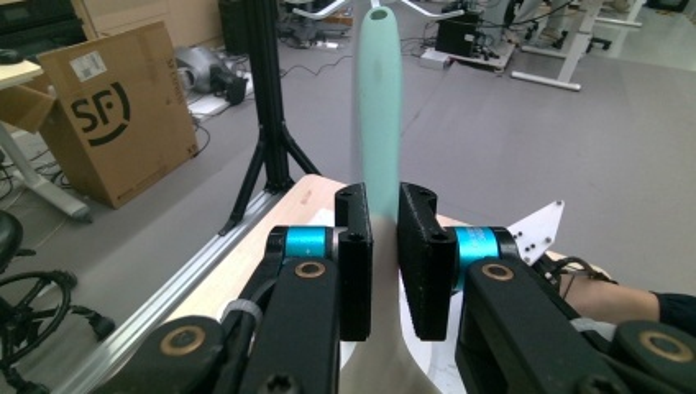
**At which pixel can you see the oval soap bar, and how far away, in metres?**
Not in view.

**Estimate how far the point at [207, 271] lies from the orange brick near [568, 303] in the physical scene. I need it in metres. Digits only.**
Not in this picture.

**Am I right that the point at [215, 181] is closer to the camera than the mint-green spatula near [378, 99], or not? (yes/no)**
No.

**When you look at this photo, can you tell me which of the two, the point at [476, 316] or the point at [534, 41], is positioned farther away from the camera that took it?**
point at [534, 41]

